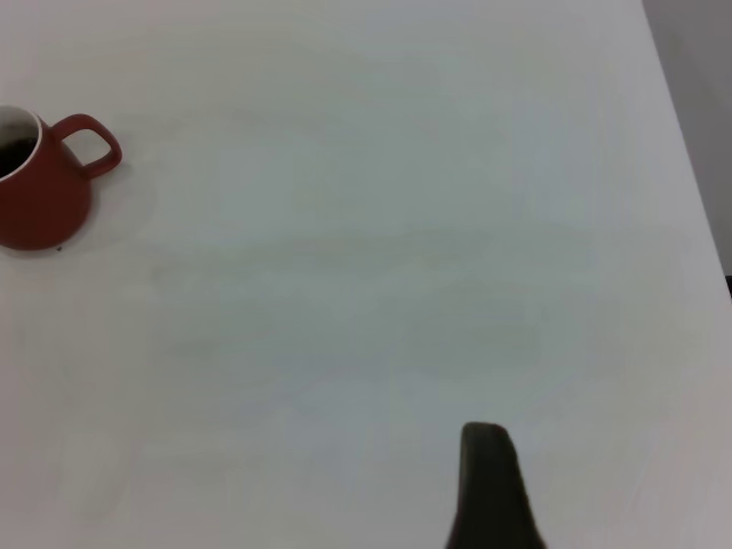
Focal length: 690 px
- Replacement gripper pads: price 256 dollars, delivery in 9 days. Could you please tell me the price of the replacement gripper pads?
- The replacement gripper pads cost 256 dollars.
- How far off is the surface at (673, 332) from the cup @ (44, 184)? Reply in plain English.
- About 48.2 centimetres, straight-line.
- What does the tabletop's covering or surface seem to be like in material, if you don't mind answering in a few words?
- Smooth, pale laminate or painted board
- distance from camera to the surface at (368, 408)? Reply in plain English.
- 49.9 centimetres, roughly.
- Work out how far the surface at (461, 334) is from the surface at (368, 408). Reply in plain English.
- 9.1 centimetres or so.
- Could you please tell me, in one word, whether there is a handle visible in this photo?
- Yes
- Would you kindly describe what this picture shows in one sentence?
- A dark red mug sits at the left edge of a mostly empty pale surface, with a dark gripper-like shape reaching in from the bottom.
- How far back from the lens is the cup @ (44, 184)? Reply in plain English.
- It's roughly 52.7 centimetres from the lens.
